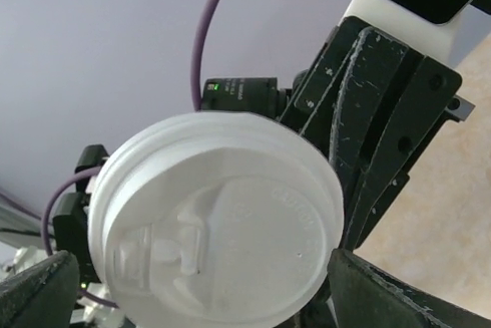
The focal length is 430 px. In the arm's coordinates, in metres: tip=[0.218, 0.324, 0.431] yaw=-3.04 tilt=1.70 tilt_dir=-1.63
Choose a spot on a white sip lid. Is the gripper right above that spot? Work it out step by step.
White sip lid: pixel (215, 215)
Spot straight below the gripper: (203, 260)
Offset right in the image ≈ 0.023 m
Offset up in the image ≈ -0.005 m, ignoring height (the point only appears above the landing spot because of the viewpoint)
Image right, in the arm's axes = (cos(yaw), sin(yaw)) = (cos(-3.04), sin(-3.04)) = (-0.995, -0.101)
Image up, in the arm's axes = (-sin(yaw), cos(yaw)) = (0.101, -0.995)
Move = offset right × image right + offset up × image up = 0.023 × (-0.995, -0.101) + (-0.005) × (0.101, -0.995) = (-0.023, 0.003) m
New position = tip + move = (0.218, 0.324) + (-0.023, 0.003) = (0.195, 0.327) m
Length of the move = √((-0.023)² + 0.003²) = 0.023 m
Lined up (within 0.02 m)? 0.023 ≥ 0.02, so no
